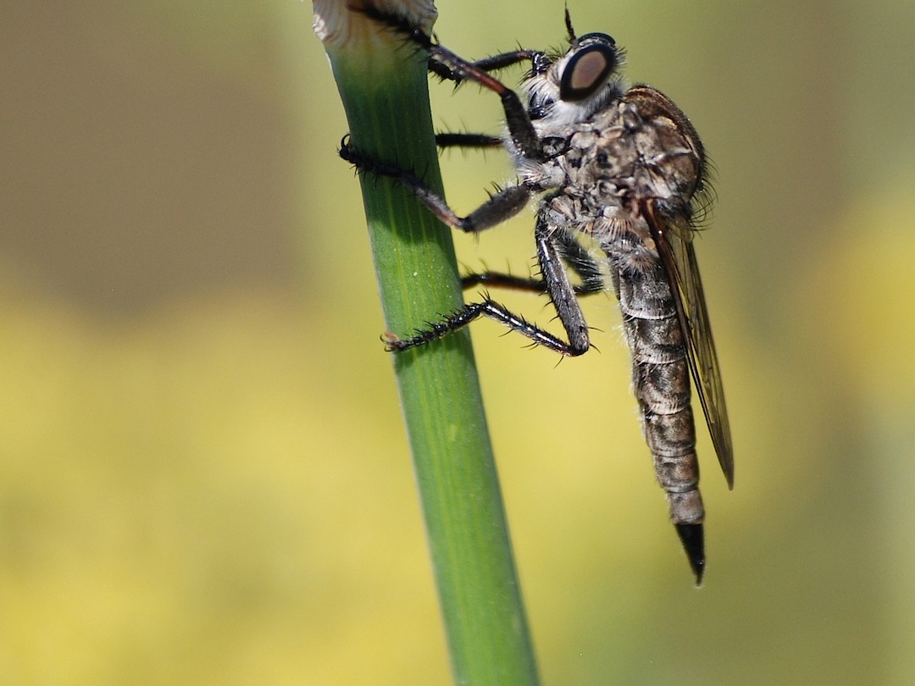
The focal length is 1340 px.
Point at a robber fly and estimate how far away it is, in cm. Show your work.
Position in the image: (611, 211)
Opposite edges: (512, 53), (701, 578)
Span in the image = √((701 - 512)² + (578 - 53)²) = 558 px
Physical span ≈ 2.0 cm
Depth = focal length · physical span / span in the image = 1340 · 2.0 / 558 = 4.8 cm
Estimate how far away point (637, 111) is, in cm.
4.8
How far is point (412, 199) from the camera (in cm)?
2.9
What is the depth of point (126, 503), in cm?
5.4
